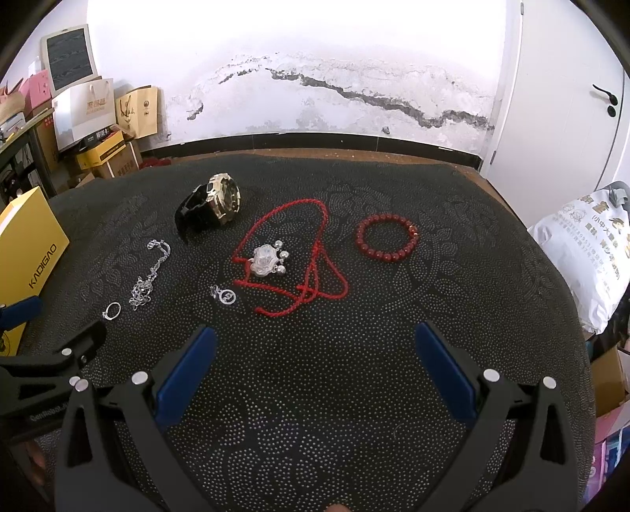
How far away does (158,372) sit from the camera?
0.07m

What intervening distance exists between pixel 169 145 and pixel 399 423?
1.86 meters

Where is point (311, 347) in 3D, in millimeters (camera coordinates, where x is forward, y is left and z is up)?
(158, 3, -61)

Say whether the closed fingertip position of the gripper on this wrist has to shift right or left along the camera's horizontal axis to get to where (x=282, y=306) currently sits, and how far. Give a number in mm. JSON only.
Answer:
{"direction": "left", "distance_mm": 26}

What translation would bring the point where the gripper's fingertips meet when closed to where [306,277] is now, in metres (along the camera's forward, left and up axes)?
(0.053, 0.008, 0.023)

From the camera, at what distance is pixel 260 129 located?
1331mm

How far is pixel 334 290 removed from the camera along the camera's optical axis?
19.0cm

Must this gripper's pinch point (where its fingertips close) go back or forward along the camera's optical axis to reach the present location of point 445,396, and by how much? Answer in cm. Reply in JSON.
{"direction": "back", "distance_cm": 5.5}

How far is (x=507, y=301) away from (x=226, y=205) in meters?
0.29

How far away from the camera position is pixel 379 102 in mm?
1195

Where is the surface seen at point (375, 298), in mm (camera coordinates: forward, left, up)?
(186, -47, -31)

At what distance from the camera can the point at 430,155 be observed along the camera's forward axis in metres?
1.41

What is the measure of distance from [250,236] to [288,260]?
51mm

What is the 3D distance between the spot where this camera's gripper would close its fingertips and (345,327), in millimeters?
47

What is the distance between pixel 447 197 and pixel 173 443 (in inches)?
15.51

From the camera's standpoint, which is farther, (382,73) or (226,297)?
(382,73)

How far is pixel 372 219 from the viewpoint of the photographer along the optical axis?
24.3cm

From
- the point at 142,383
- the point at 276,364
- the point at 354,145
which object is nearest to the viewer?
the point at 142,383

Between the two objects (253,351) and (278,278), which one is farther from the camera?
(278,278)

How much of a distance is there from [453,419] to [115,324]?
10.98 inches

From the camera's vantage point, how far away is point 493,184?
126.1 centimetres

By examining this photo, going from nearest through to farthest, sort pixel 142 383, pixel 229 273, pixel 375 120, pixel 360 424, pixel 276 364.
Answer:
pixel 142 383
pixel 360 424
pixel 276 364
pixel 229 273
pixel 375 120

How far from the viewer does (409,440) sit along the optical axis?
0.11 m

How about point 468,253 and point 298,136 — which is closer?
point 468,253

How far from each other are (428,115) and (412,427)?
1.63m

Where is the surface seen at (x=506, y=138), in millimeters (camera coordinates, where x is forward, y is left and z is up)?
(1026, -1206, 761)

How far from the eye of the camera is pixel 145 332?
0.15 m
